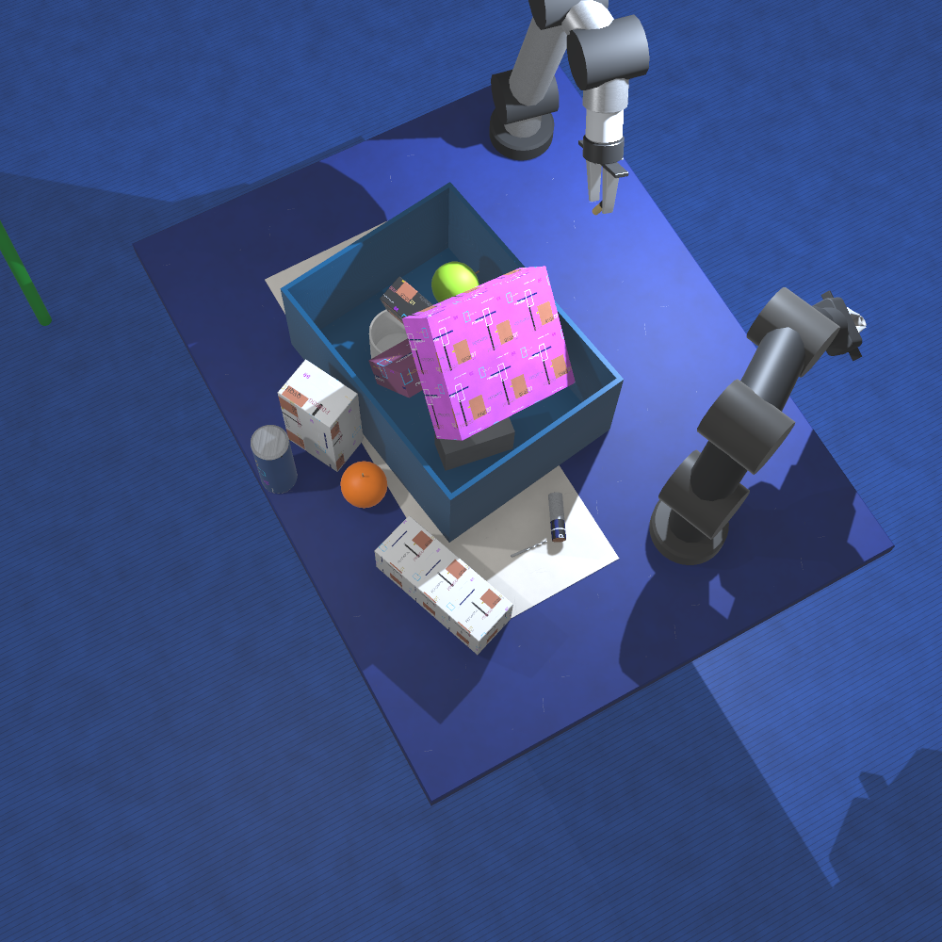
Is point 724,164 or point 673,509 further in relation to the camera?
point 724,164

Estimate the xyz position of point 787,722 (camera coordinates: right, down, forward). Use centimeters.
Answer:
(64.3, 51.1, 290.5)

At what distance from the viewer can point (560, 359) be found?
2011 millimetres

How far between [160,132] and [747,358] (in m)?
1.812

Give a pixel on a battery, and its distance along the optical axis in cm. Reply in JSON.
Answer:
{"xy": [557, 517], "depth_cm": 205.3}

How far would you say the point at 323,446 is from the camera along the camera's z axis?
80.00 inches

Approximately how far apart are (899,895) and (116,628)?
1653 mm

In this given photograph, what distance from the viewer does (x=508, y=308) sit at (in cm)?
194.4

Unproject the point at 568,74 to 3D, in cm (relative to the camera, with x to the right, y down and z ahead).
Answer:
(23.9, -97.3, 350.4)

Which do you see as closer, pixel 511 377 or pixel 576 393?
pixel 511 377

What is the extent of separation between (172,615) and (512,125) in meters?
1.295

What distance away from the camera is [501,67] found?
3.509 m

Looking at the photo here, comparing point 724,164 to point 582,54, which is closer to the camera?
point 582,54

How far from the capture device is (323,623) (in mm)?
2962

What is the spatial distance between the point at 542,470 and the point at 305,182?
62.8 centimetres

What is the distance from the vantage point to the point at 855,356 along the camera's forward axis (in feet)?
6.736

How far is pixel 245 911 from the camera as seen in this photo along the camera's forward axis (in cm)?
274.2

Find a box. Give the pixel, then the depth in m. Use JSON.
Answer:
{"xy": [443, 584], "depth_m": 1.960}

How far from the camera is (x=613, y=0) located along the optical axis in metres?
3.595
